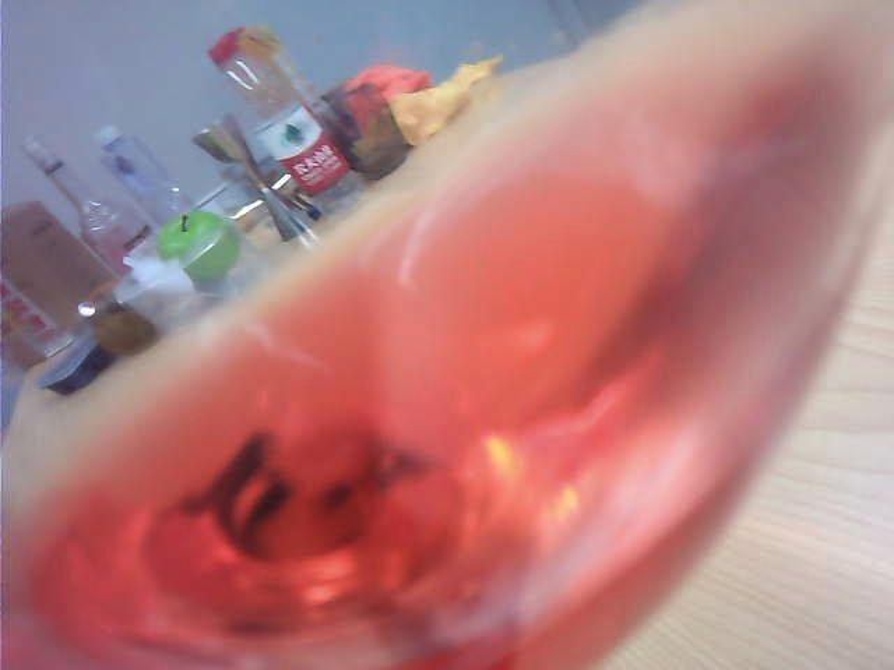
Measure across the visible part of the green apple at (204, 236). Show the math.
True size ≈ 6.7 cm
Endpoints: (183, 266), (220, 215)
Size in pixels = √((220 − 183)² + (266 − 215)²) = 63 px
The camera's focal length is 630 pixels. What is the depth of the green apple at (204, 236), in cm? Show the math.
Depth = focal length × true size ÷ size in pixels = 630 × 6.7 ÷ 63 = 67.0 cm
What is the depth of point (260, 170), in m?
0.764
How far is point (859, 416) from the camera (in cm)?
21.2
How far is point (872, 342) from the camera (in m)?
0.231
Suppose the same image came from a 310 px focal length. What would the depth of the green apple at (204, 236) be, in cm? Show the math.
Depth = focal length × true size ÷ size in pixels = 310 × 6.7 ÷ 63 = 33.0 cm
